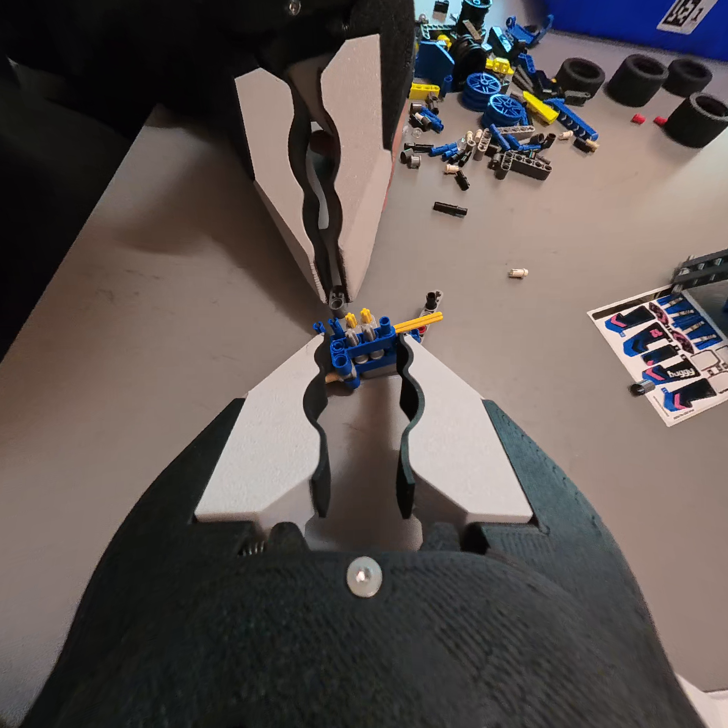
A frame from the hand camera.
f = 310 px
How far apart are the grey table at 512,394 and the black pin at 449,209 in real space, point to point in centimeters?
about 13.8 centimeters

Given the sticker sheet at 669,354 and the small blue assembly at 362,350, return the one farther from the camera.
the sticker sheet

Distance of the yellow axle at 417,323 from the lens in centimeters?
about 15.1 centimeters

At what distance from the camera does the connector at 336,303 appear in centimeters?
about 15.1 centimeters

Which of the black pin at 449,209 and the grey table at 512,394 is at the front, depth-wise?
the grey table

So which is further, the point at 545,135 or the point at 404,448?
the point at 545,135

